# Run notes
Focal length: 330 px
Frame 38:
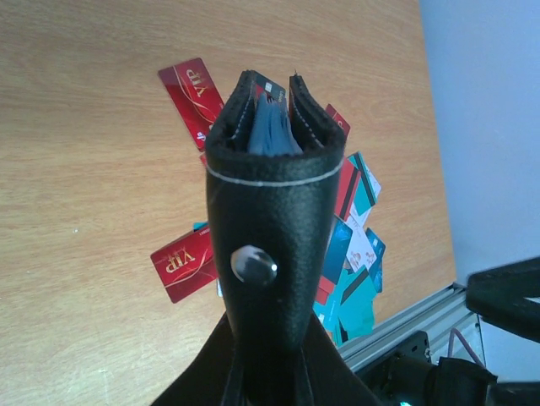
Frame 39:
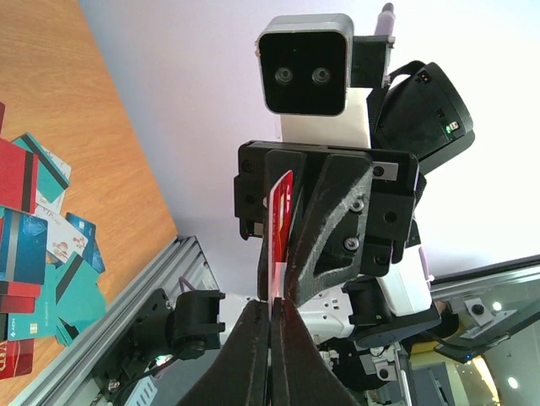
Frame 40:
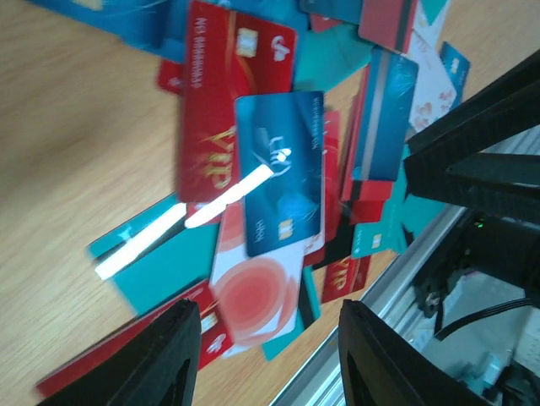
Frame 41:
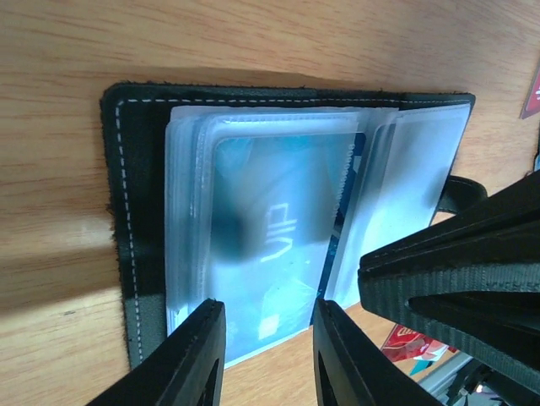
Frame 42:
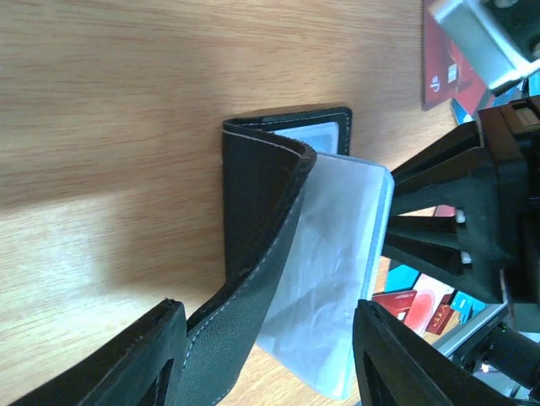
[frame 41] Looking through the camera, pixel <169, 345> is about 2.6 in away.
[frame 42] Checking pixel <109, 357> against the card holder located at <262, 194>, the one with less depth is pixel <109, 357>.
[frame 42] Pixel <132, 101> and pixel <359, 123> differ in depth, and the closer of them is pixel <132, 101>.
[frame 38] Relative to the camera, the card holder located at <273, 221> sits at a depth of 1.7 in.
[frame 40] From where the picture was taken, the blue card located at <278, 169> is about 6.9 in away.
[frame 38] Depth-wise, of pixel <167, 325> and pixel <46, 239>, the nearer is pixel <46, 239>.
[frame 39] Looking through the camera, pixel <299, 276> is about 4.5 in away.
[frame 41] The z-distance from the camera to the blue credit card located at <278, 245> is 4.3 in.
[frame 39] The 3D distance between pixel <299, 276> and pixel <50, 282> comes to 15.9 in.
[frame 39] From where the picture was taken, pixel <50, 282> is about 15.8 in away.
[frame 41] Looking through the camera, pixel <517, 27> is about 6.0 in away.
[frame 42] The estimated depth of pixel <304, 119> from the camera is 6.2 in.
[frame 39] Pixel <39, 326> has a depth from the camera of 14.6 in.
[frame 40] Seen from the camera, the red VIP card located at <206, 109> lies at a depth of 5.7 in.
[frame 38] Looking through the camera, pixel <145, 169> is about 12.3 in away.
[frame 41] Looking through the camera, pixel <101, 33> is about 2.6 in away.
